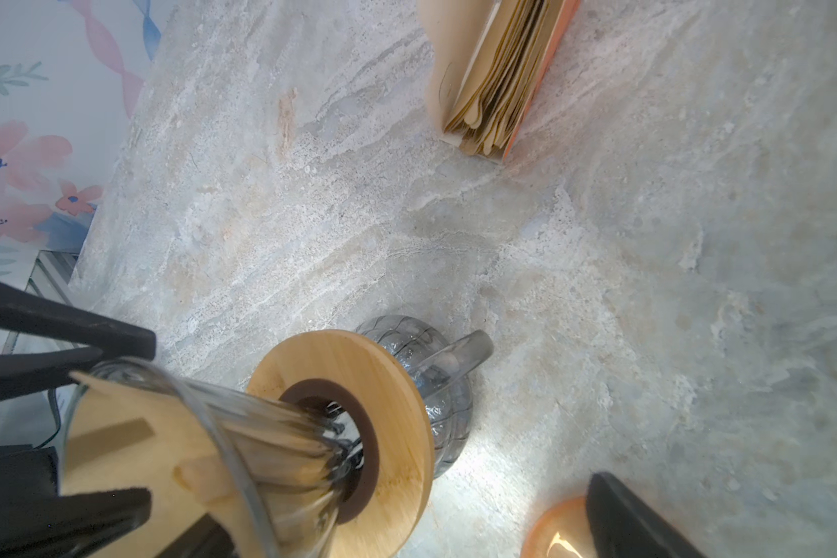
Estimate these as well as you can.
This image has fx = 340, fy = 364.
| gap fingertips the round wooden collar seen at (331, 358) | 0.07 m |
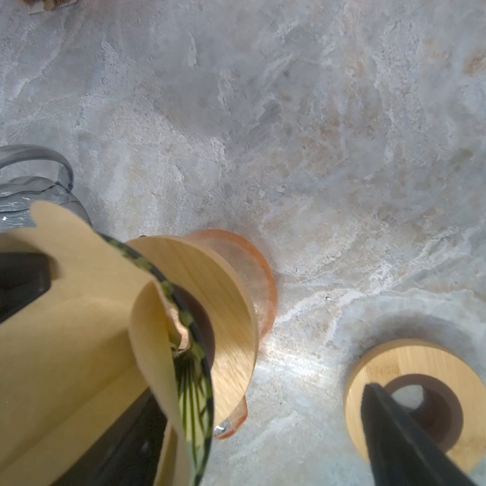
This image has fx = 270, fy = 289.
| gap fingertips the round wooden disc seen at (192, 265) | 0.07 m |
